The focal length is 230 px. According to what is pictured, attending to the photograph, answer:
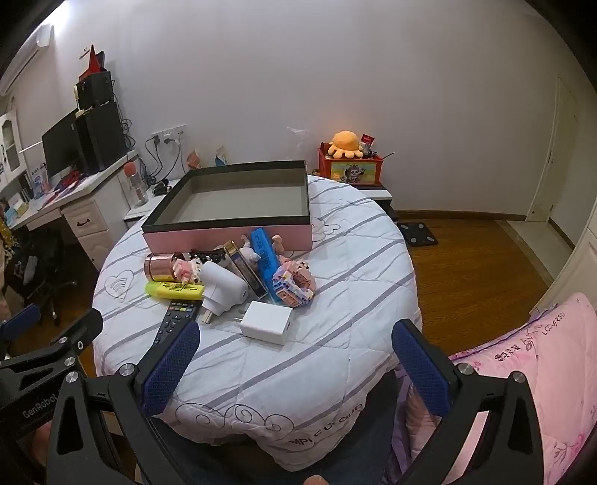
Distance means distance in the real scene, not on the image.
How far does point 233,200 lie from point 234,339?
1.039 ft

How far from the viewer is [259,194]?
48.5 centimetres

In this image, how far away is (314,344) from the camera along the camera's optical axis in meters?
0.236

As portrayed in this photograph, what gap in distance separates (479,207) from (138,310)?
8.015 feet

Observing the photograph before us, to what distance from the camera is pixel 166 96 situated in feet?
3.066

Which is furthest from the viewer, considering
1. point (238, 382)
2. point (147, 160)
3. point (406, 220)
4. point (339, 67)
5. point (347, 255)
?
point (406, 220)

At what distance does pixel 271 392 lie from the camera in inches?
7.69

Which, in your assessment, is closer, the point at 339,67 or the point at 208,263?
the point at 208,263

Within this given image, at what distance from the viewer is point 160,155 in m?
1.160

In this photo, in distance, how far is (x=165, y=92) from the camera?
920 mm

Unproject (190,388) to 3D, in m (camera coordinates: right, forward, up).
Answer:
(-0.108, 0.195, -0.138)

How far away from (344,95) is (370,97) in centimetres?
15.8

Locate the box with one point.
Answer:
(228, 235)

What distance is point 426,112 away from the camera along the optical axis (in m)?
1.092

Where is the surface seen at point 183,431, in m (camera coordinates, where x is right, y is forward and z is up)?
(-0.129, 0.186, -0.204)

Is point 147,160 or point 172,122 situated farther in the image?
point 147,160

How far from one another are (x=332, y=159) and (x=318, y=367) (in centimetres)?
107.5

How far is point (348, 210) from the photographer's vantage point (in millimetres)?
424
